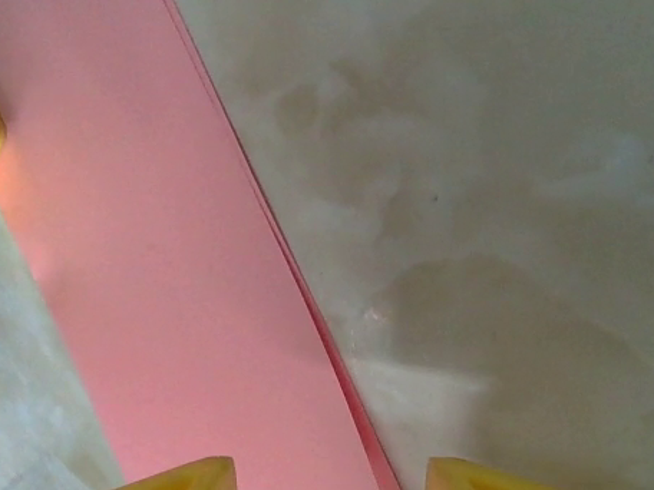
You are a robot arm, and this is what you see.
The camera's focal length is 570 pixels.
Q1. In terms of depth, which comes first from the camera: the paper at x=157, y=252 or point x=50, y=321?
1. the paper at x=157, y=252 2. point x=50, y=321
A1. 1

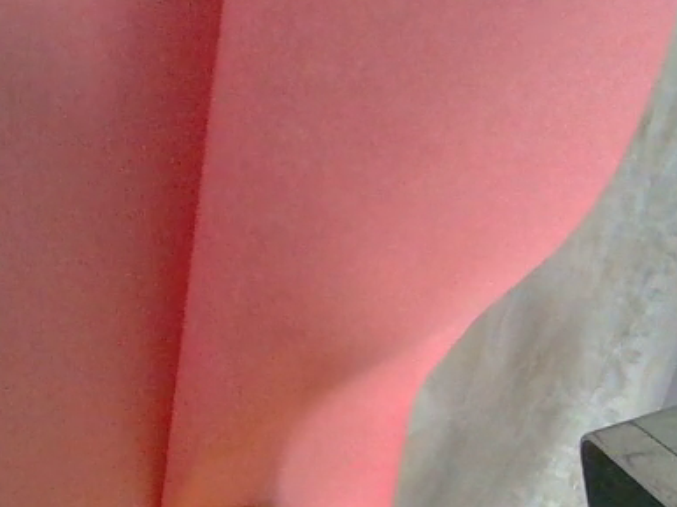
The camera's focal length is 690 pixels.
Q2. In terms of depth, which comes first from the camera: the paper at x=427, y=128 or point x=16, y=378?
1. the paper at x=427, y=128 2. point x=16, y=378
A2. 2

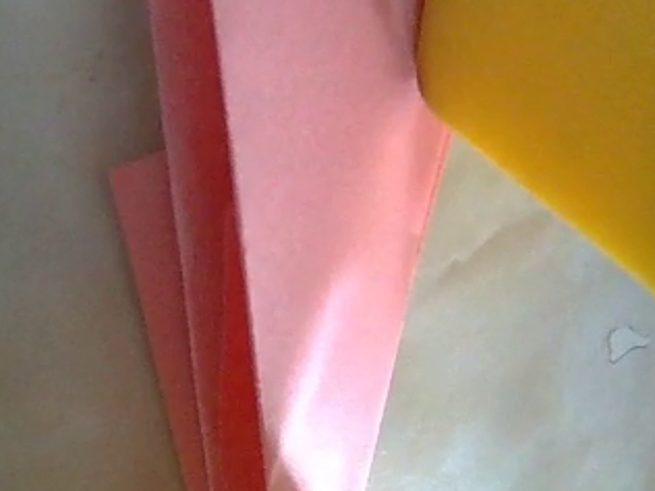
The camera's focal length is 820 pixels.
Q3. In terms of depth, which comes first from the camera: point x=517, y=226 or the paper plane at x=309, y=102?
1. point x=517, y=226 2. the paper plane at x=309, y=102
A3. 2

